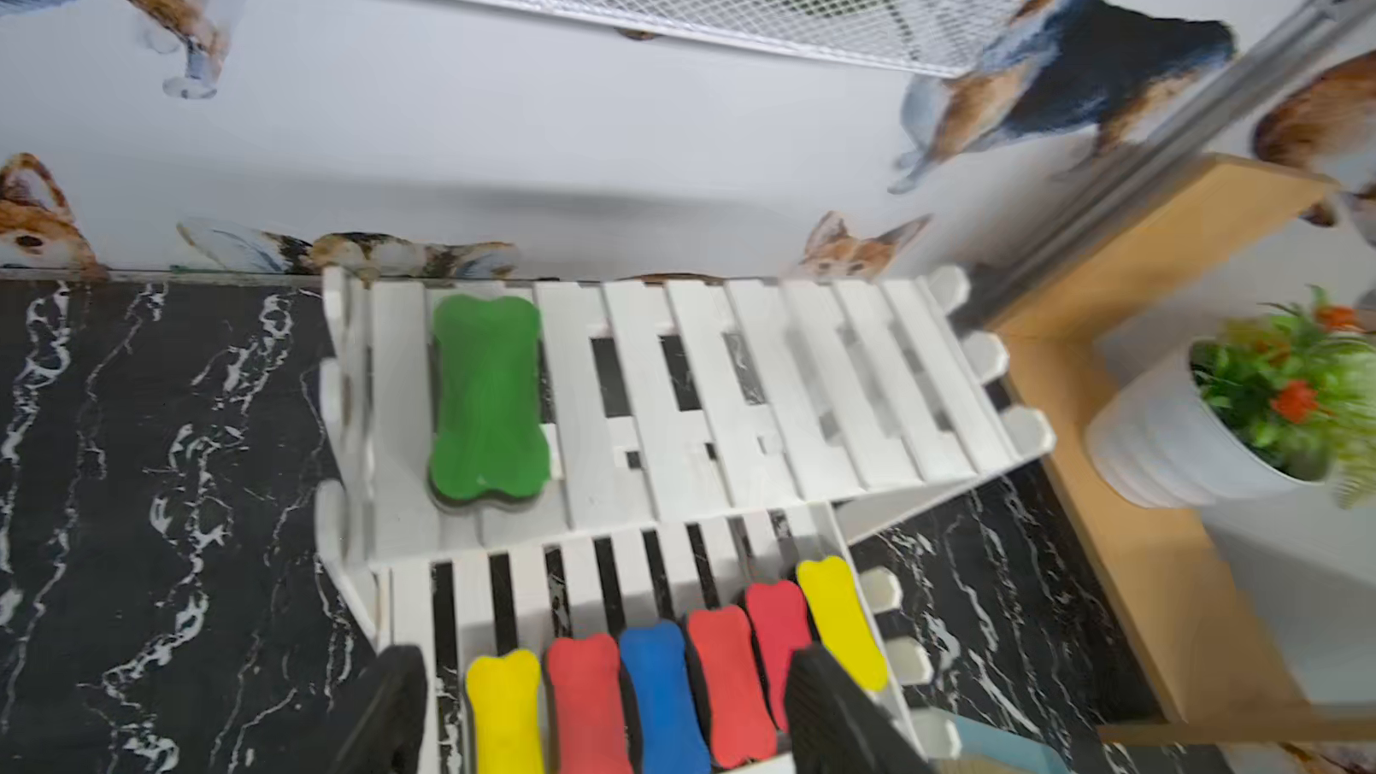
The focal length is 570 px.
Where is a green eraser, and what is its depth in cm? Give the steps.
Pixel: (487, 458)
Endpoints: (489, 299), (489, 495)
Size in pixels = 495 - 299 = 196 px
Actual size ≈ 6.7 cm
Distance = focal length · actual size / size in pixels = 570 · 6.7 / 196 = 19.5 cm
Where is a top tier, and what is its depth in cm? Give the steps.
Pixel: (732, 397)
Endpoints: (680, 281), (681, 524)
Size in pixels = √((681 - 680)² + (524 - 281)²) = 243 px
Actual size ≈ 10.4 cm
Distance = focal length · actual size / size in pixels = 570 · 10.4 / 243 = 24.4 cm
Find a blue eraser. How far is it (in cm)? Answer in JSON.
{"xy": [675, 760], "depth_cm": 27.8}
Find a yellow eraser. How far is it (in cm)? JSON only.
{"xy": [504, 678], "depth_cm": 27.7}
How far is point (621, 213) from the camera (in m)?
0.56
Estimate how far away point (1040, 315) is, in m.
0.60
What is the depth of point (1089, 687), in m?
0.53
